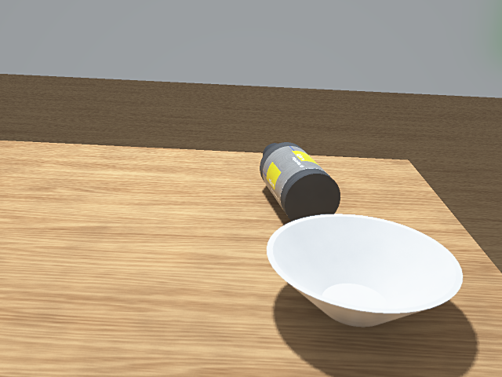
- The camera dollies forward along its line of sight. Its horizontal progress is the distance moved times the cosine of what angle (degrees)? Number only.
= 22
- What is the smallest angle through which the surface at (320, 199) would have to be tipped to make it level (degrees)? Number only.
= 90
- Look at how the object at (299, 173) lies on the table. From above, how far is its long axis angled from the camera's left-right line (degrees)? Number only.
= 77
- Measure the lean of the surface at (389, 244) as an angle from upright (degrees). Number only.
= 45
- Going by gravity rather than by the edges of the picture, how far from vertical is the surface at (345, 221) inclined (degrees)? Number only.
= 45
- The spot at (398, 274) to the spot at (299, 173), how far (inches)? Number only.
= 6
